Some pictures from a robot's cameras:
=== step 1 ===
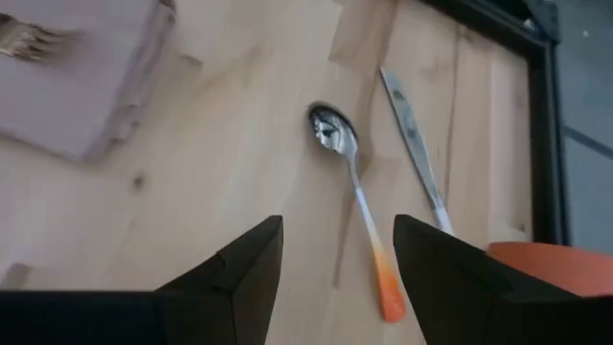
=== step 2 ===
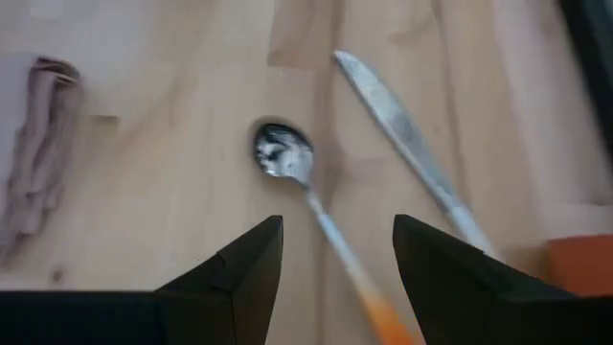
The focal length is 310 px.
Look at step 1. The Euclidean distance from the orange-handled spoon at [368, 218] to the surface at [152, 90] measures 17.4 cm.
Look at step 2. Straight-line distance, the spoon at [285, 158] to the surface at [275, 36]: 10.5 cm.
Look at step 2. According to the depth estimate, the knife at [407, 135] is 19.8 cm from the camera.
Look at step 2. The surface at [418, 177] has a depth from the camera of 19.0 cm.
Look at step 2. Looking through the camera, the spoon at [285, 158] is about 17.8 cm away.
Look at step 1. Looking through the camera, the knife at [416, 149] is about 26.3 cm away.
